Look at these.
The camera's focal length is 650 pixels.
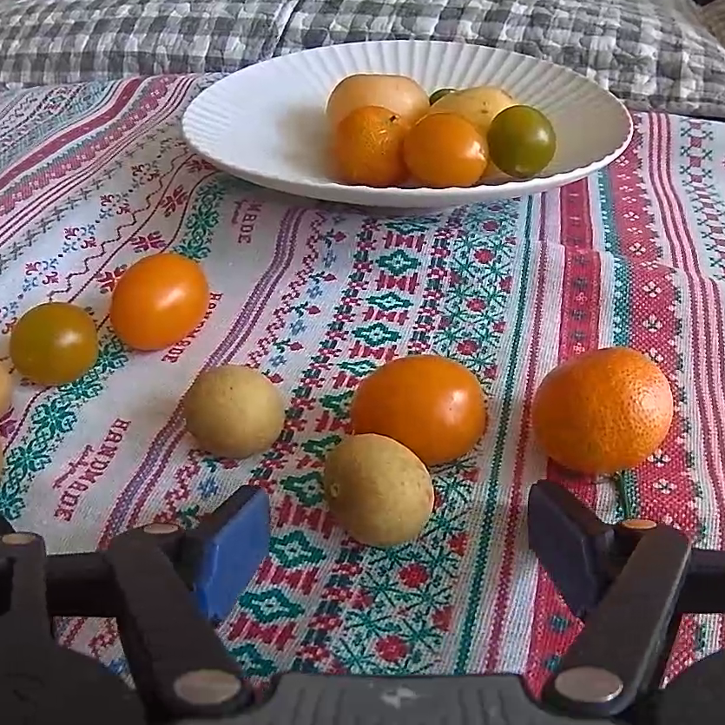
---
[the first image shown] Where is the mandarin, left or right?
right
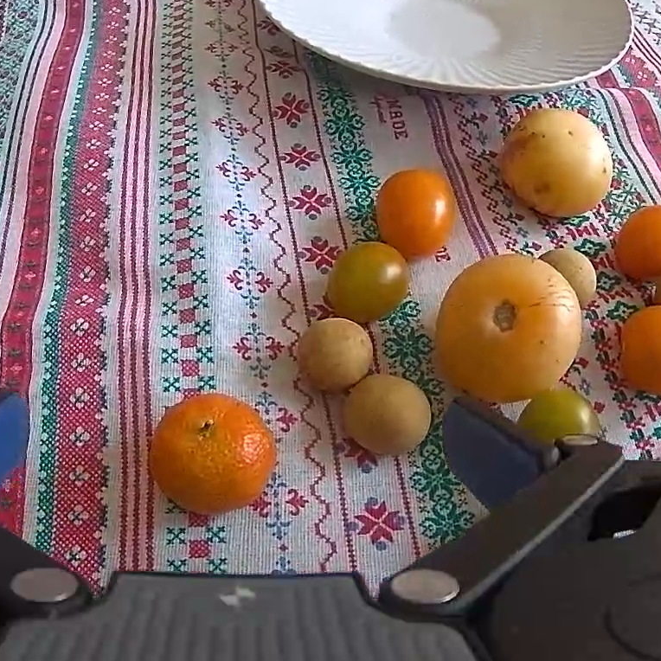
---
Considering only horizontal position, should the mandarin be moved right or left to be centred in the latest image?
right
